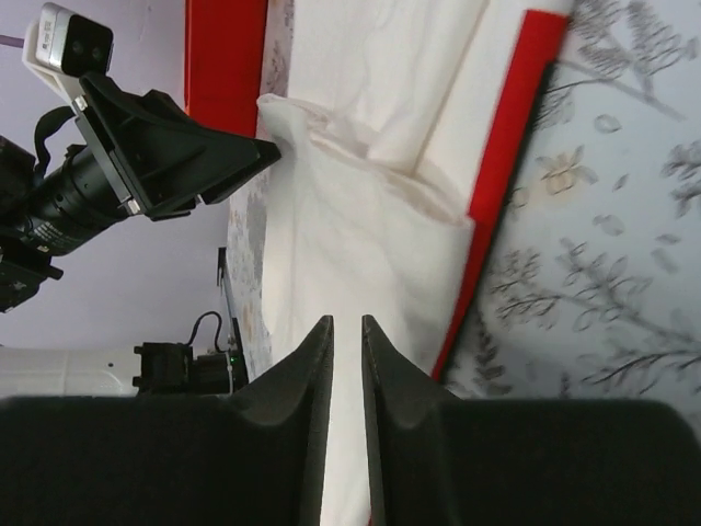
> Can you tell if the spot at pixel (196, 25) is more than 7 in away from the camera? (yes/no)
yes
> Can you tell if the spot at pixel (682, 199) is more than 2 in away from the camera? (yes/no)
yes
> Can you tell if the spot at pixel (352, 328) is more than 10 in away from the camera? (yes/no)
no
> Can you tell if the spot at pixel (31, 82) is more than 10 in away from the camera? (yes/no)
yes
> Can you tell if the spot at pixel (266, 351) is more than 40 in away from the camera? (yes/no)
no
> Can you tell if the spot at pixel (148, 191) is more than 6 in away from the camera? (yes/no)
yes
